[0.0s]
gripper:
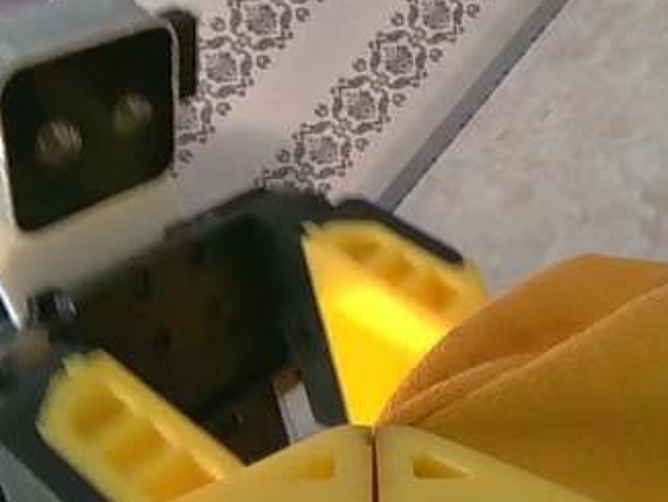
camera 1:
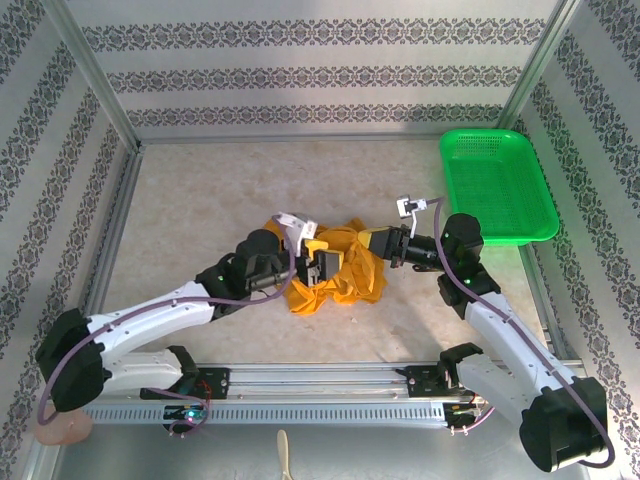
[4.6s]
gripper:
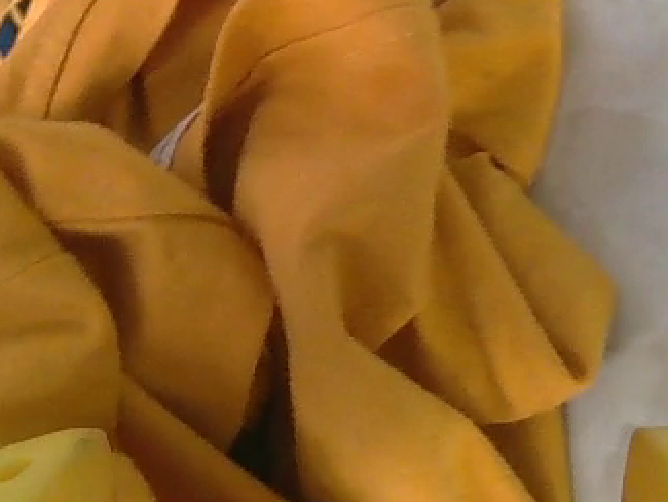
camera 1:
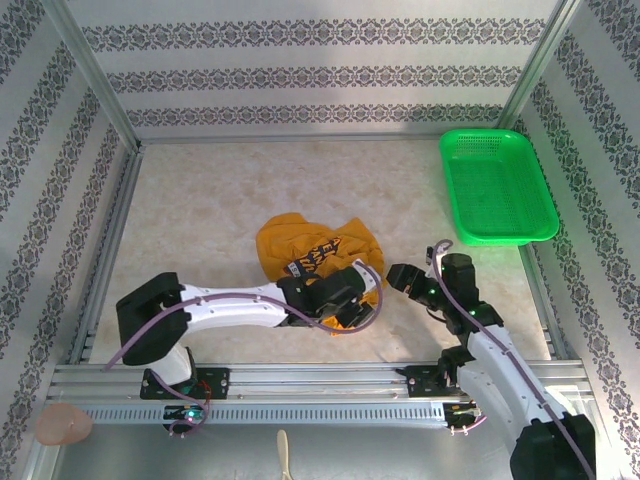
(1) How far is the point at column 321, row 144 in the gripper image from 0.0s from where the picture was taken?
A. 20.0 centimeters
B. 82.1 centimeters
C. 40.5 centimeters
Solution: B
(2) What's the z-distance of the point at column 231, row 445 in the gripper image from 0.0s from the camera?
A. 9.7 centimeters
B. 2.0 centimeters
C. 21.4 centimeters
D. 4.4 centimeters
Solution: C
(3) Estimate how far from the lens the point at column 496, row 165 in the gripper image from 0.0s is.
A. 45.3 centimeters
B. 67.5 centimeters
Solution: B
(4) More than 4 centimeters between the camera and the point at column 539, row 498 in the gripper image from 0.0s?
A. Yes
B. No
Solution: A
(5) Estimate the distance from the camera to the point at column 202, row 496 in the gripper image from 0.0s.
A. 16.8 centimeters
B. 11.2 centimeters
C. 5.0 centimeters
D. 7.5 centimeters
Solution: D
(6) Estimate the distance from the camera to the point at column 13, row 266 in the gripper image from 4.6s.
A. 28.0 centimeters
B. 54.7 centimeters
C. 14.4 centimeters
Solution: C
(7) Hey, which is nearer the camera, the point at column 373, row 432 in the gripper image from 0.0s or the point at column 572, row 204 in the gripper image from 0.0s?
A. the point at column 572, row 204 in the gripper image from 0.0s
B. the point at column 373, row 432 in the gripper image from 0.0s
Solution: B
